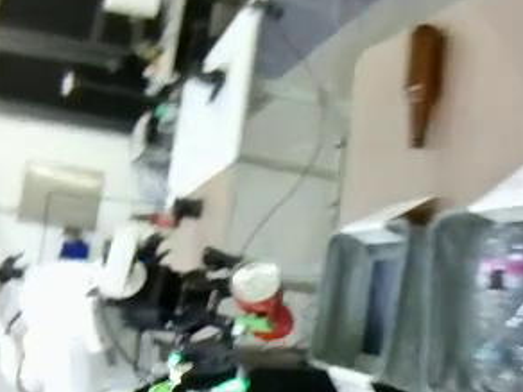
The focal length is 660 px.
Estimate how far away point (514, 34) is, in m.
0.826
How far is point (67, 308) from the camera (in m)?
0.727
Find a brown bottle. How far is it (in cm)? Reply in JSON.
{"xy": [425, 58], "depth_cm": 97.2}
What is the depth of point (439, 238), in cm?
78.3
